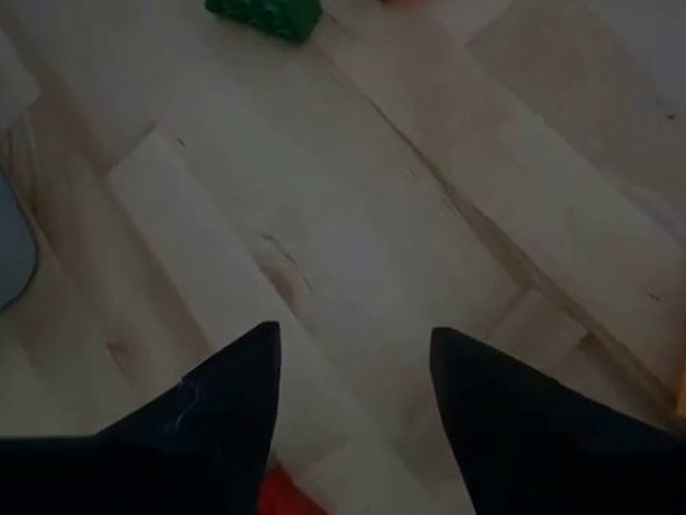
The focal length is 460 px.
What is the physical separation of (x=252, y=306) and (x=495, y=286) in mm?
110

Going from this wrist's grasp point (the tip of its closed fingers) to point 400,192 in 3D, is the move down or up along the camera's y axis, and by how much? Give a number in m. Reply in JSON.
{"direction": "up", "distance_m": 0.048}

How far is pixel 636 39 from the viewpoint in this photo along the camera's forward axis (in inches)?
7.90

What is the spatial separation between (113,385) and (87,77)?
180 millimetres

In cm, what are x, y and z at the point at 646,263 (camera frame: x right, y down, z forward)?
(11.8, 0.3, 18.6)

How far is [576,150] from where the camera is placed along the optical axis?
0.653 ft

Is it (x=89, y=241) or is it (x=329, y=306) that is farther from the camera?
(x=89, y=241)

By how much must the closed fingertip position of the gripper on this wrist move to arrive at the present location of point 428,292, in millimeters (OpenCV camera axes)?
(32, -4, 94)

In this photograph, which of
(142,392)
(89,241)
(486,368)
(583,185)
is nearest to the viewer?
(486,368)

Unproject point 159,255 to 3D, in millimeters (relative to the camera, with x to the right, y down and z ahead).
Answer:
(-96, -1, 238)

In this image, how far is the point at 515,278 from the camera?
0.645 ft

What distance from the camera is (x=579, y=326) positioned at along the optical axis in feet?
0.584

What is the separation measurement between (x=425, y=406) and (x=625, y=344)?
0.264ft

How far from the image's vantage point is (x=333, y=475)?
0.200 meters

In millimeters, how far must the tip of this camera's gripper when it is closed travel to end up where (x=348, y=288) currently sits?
103

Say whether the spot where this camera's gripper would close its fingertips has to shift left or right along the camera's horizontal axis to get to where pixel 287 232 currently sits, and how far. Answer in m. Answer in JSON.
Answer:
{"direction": "left", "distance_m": 0.031}

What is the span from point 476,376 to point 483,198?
0.136m

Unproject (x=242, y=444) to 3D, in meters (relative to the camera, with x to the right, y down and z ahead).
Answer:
(-0.016, 0.029, 0.071)

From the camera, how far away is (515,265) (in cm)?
19.7

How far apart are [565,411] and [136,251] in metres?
0.227

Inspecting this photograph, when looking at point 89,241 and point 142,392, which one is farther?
point 89,241

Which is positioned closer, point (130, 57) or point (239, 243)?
point (239, 243)

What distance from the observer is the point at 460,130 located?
0.695 ft

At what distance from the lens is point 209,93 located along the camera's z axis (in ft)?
0.809

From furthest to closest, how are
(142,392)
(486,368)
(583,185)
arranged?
(142,392), (583,185), (486,368)

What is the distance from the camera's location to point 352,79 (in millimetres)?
228

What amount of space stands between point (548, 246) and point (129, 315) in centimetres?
20.3
